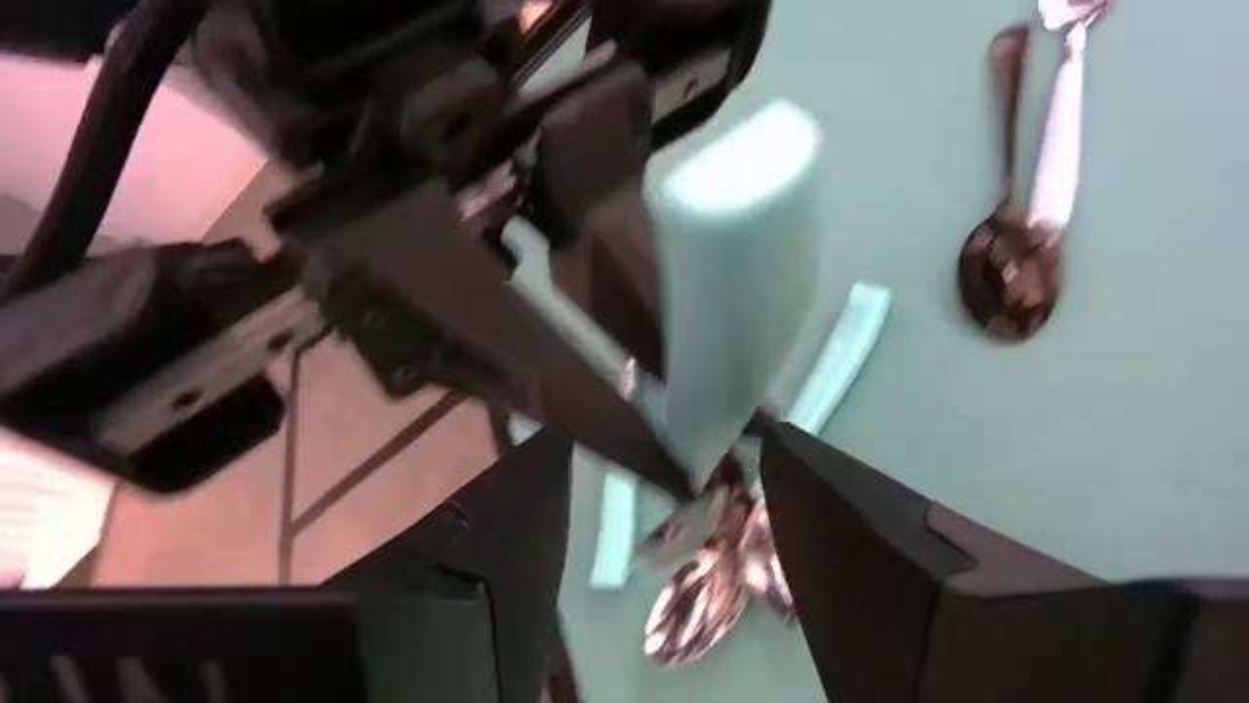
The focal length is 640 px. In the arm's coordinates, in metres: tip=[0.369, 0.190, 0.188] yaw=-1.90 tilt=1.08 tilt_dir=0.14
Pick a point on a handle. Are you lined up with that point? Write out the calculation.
Handle: at (1056, 184)
Going straight down, the gripper lands at: (973, 601)
Error right in the image ≈ 0.076 m
Error up in the image ≈ 0.157 m
Image right, in the arm's axes = (cos(yaw), sin(yaw)) = (cos(-1.90), sin(-1.90)) = (-0.323, -0.946)
Image up, in the arm's axes = (-sin(yaw), cos(yaw)) = (0.946, -0.323)
Move = error right * image right + error up * image up = 0.076 * (-0.323, -0.946) + 0.157 * (0.946, -0.323) = (0.124, -0.123) m
New position = tip + move = (0.369, 0.190) + (0.124, -0.123) = (0.493, 0.067) m
Length of the move = sqrt(0.124^2 + (-0.123)^2) = 0.175 m
Lined up (within 0.02 m)? 0.175 >= 0.02, so no
